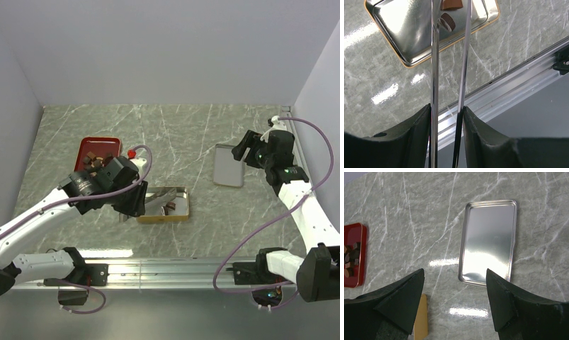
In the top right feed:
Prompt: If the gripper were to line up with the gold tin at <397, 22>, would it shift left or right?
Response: That's left.

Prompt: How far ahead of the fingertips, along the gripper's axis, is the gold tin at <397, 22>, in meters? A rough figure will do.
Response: I'd say 0.18 meters.

